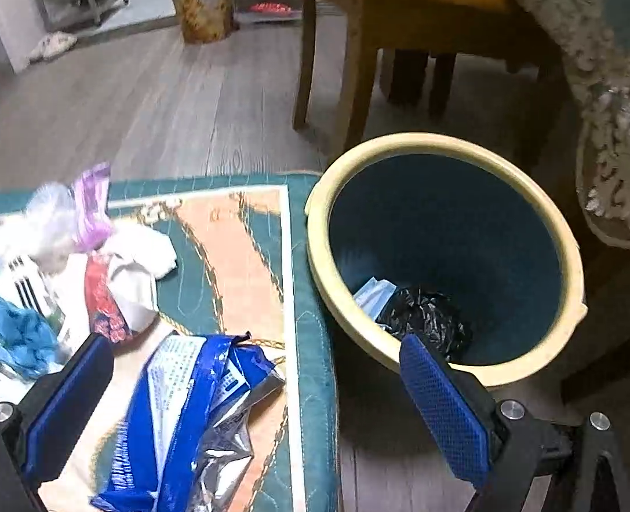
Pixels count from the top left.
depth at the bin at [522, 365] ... 0.211 m
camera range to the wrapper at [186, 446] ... 0.160 m
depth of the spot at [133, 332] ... 0.230 m
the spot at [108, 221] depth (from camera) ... 0.301 m
